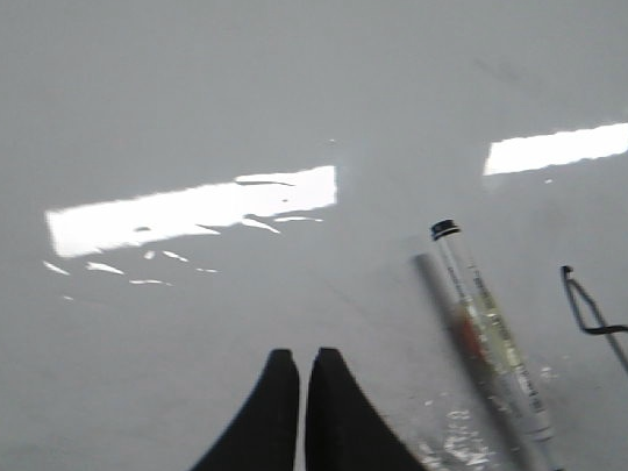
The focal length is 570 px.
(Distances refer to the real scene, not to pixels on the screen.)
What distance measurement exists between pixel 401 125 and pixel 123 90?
0.172 meters

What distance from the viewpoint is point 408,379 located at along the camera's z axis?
0.291 metres

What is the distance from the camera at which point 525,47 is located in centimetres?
47.1

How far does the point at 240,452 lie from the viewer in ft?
0.250

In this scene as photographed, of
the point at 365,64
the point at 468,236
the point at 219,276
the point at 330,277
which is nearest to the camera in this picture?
the point at 219,276

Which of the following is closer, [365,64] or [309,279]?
[309,279]

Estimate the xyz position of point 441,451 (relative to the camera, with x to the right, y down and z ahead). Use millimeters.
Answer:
(61, 104, 281)

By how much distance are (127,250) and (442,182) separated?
7.82 inches

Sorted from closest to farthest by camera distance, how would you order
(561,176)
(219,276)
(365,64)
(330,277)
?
(219,276), (330,277), (365,64), (561,176)

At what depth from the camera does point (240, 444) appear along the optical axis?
0.258ft

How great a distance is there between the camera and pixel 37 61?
0.925 ft

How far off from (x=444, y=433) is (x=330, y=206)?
13.0cm

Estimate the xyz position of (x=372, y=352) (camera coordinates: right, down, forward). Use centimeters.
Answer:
(3.0, 5.9, 29.0)

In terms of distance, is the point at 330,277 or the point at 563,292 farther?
the point at 563,292

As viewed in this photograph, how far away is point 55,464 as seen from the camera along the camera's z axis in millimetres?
216

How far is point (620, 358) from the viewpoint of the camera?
0.355 meters

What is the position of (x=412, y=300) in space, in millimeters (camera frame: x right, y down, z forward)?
(54, 35, 314)

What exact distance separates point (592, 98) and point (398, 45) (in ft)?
0.617

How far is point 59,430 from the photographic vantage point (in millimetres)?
222

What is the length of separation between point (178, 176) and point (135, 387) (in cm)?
10.5

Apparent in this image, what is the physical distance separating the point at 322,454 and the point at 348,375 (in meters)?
0.015

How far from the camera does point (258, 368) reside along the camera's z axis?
0.862 ft

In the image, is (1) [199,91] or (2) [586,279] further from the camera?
(2) [586,279]
